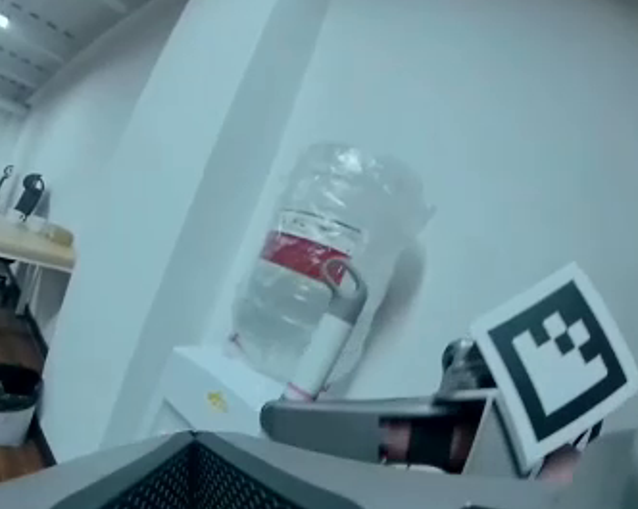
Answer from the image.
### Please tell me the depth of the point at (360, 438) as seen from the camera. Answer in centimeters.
approx. 13.5 cm

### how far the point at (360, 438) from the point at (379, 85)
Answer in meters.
approx. 0.912 m

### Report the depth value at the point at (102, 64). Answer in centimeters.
approx. 184.3 cm

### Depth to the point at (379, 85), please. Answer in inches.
approx. 32.7 in

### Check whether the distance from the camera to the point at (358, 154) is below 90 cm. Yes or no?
yes

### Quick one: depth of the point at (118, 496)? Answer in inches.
approx. 1.8 in

